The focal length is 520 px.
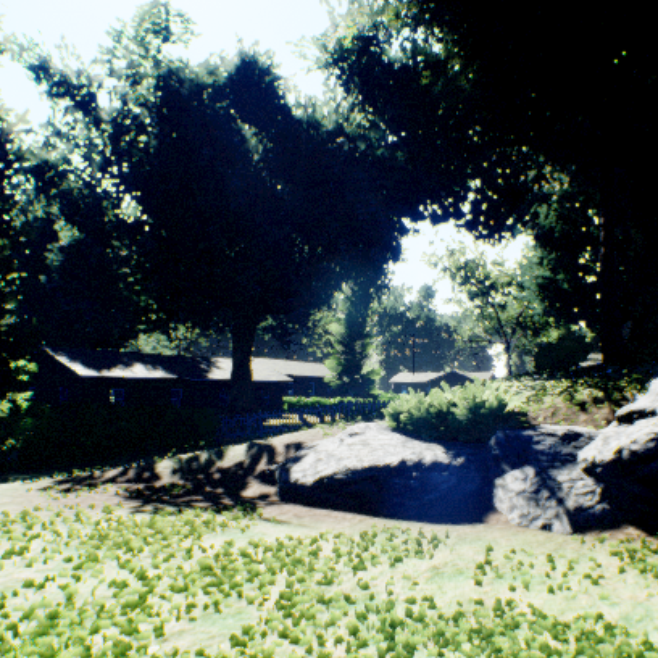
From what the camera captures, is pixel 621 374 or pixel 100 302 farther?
pixel 100 302

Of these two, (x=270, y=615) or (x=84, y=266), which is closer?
(x=270, y=615)

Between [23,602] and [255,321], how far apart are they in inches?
1512

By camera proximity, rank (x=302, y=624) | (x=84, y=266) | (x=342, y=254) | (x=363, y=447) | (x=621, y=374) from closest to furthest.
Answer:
(x=302, y=624) → (x=363, y=447) → (x=621, y=374) → (x=84, y=266) → (x=342, y=254)

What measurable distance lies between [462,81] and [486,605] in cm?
2070

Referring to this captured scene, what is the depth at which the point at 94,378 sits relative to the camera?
1581 inches

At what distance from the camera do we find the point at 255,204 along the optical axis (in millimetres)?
37832

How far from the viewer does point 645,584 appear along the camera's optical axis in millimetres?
4949

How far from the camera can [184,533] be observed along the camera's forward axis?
7376mm

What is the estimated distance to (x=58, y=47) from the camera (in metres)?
37.2

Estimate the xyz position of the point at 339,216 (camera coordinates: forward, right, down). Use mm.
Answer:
(35810, 908, -7316)

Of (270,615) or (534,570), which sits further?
(534,570)

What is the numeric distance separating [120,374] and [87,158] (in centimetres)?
1481

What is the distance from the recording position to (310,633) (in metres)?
4.28

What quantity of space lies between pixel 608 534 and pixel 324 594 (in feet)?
14.9

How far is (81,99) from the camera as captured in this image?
3784 centimetres

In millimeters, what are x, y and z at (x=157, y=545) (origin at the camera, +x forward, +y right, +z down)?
(6644, -2167, 2799)

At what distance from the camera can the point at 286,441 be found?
12490 millimetres

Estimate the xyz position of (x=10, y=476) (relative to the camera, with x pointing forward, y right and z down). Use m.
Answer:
(17.56, -10.12, 4.86)

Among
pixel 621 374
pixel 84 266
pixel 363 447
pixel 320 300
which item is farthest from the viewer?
pixel 320 300

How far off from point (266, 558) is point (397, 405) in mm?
5596

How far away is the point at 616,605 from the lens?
15.0 ft

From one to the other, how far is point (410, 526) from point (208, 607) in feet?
12.0
